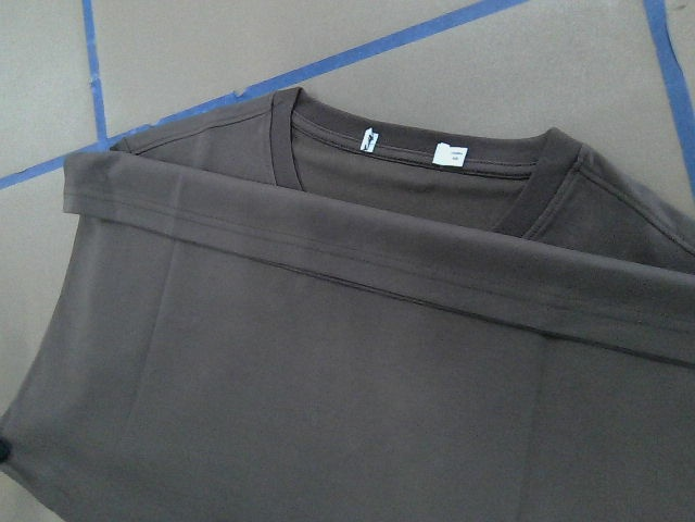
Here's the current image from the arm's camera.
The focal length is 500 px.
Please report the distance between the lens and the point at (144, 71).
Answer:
15.5 inches
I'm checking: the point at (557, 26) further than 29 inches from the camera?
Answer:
nope
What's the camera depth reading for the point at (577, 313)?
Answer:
10.6 inches
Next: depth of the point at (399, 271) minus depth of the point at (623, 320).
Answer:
1.7 inches
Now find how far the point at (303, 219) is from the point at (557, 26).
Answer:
7.4 inches
